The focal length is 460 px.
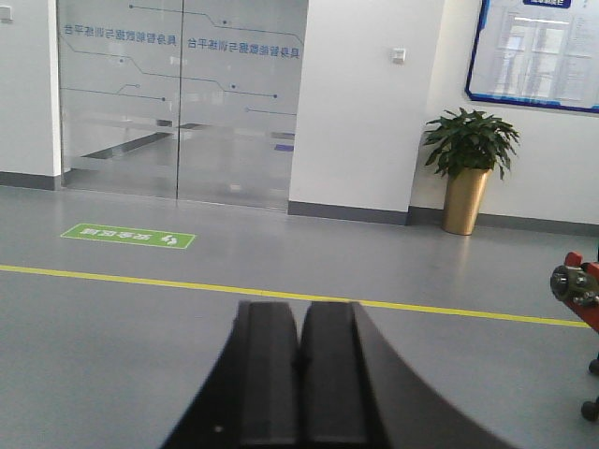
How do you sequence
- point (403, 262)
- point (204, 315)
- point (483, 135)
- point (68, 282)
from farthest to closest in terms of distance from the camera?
1. point (483, 135)
2. point (403, 262)
3. point (68, 282)
4. point (204, 315)

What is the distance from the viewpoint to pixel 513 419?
1.515 meters

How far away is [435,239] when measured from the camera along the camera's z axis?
10.788 ft

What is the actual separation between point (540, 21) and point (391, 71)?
1.190 meters

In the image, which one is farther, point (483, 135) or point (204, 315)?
point (483, 135)

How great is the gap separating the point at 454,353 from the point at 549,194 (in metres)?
2.425

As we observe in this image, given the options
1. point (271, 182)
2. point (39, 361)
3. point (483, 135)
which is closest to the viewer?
point (39, 361)

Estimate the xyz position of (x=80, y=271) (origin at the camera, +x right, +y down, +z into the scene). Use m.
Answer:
(-1.069, 0.293, 2.256)

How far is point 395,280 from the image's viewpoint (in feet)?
8.271

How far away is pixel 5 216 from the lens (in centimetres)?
292.1

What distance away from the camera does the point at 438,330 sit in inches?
79.90

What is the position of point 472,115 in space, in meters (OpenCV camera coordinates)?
(1.238, -0.694, 3.361)

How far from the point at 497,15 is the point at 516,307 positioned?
88.60 inches

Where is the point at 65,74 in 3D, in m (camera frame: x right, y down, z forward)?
(-1.728, -1.012, 3.428)

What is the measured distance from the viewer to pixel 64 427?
1290mm

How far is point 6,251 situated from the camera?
2.404 metres

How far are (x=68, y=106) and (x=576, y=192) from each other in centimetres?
398.3

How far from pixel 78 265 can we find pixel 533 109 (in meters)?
3.328

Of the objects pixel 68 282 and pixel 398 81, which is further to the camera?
pixel 398 81

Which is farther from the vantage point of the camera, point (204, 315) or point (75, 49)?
point (75, 49)

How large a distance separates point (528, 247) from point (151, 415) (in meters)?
2.881

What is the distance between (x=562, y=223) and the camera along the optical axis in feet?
12.416

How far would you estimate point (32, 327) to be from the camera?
174.9 cm
